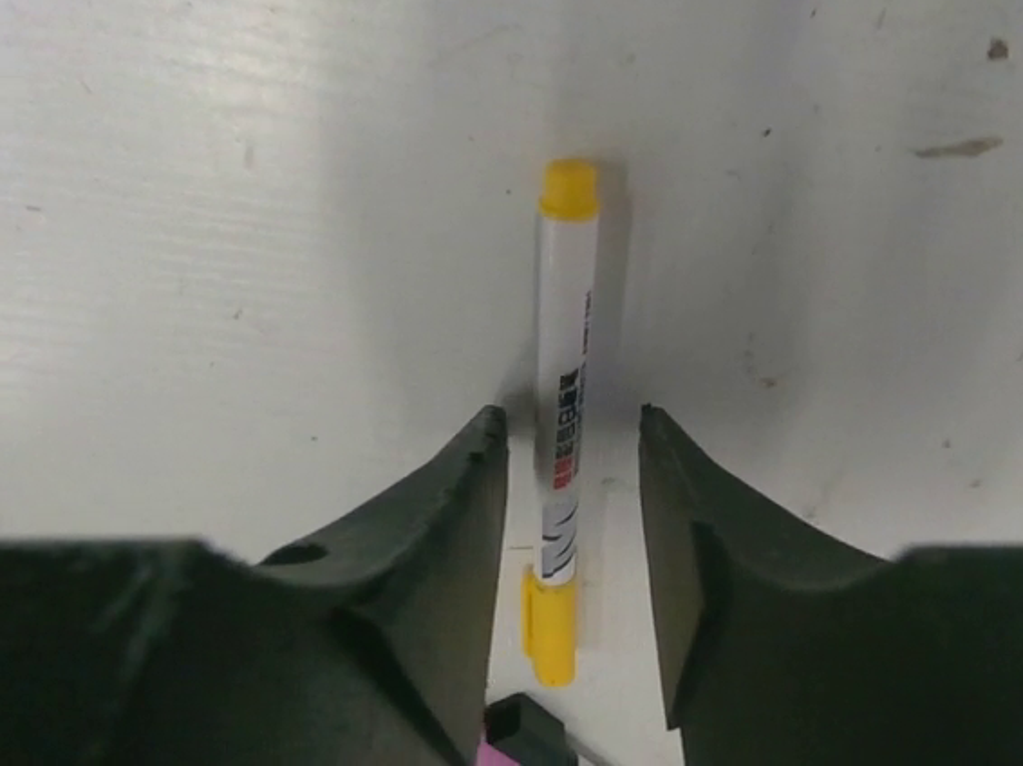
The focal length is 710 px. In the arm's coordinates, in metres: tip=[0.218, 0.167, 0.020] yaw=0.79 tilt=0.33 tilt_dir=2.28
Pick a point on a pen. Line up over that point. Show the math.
Pen: pixel (568, 205)
Where the gripper would land: (574, 420)
Offset right in the picture ≈ -0.002 m
Offset up in the picture ≈ 0.050 m
Picture right, in the arm's axes = (cos(yaw), sin(yaw)) = (cos(0.79), sin(0.79)) = (0.704, 0.710)
Picture up, in the arm's axes = (-sin(yaw), cos(yaw)) = (-0.710, 0.704)
Move = offset right × picture right + offset up × picture up = -0.002 × (0.704, 0.710) + 0.050 × (-0.710, 0.704) = (-0.037, 0.034) m
Target = tip + move = (0.218, 0.167) + (-0.037, 0.034) = (0.181, 0.201) m
Length of the move = √((-0.037)² + 0.034²) = 0.050 m
Lined up already (within 0.02 m)? 0.050 ≥ 0.02, so no
